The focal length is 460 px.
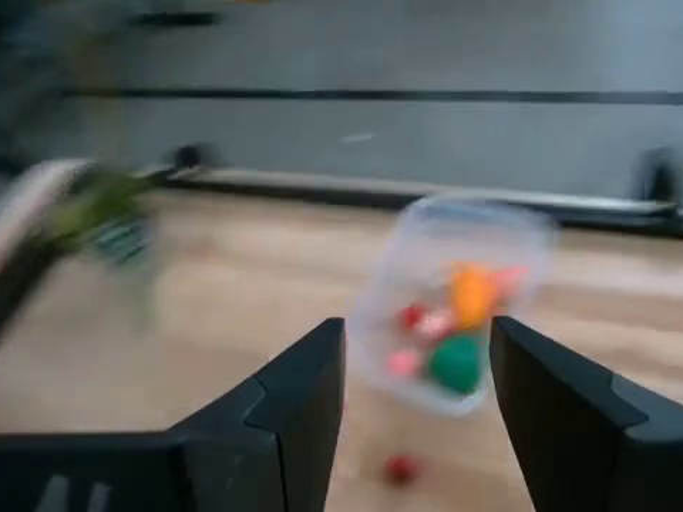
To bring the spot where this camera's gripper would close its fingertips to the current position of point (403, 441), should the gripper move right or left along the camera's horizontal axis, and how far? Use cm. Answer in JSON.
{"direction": "right", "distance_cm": 3.2}

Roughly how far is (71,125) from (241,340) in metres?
2.680

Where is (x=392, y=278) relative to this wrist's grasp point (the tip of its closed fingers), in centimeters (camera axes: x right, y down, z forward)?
(3.3, 0.4, 36.8)

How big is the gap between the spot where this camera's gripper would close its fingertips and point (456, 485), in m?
0.298

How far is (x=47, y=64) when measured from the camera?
3.191m

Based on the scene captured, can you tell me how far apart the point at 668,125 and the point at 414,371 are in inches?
66.38

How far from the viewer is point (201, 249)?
575mm

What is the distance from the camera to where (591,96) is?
1.730 m

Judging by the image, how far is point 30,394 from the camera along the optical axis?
0.518 m

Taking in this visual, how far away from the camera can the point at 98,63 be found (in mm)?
3011

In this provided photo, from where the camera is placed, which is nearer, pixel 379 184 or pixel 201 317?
pixel 201 317

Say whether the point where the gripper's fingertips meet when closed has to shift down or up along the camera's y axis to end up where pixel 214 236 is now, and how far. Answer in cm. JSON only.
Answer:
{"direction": "up", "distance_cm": 4.2}

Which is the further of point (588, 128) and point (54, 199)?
point (588, 128)

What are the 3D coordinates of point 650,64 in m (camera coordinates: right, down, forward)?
(1.237, -0.766, 1.733)

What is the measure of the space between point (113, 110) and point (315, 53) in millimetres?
1157

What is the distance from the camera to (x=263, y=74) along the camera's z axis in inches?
95.28

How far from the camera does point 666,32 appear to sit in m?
1.812

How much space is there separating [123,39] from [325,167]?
2128 mm

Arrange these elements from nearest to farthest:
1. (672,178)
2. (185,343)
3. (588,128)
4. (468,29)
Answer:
1. (672,178)
2. (185,343)
3. (588,128)
4. (468,29)

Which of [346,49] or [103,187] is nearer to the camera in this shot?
[103,187]

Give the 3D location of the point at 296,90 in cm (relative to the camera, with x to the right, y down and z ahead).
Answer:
(-21.3, -80.5, 226.8)

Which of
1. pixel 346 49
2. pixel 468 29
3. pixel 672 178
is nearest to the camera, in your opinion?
pixel 672 178

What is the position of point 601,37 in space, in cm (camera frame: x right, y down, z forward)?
(112.9, -95.1, 190.4)

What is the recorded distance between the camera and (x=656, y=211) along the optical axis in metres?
0.412

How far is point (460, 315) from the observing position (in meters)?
0.388

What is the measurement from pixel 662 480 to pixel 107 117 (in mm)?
2962

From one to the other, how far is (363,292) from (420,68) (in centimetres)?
189.1
